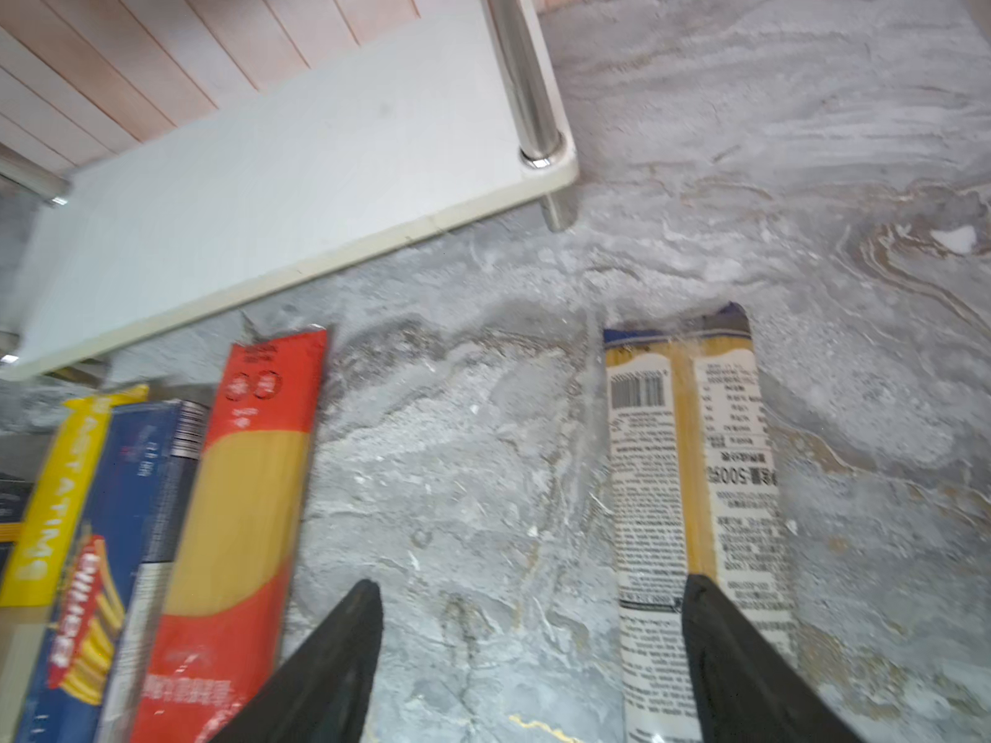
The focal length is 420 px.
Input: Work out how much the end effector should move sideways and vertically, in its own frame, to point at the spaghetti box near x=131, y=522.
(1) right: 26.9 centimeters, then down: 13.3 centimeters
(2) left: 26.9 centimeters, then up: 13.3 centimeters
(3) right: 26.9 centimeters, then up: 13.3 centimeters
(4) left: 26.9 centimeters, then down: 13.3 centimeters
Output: 4
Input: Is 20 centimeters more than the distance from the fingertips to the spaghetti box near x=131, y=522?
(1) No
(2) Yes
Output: 1
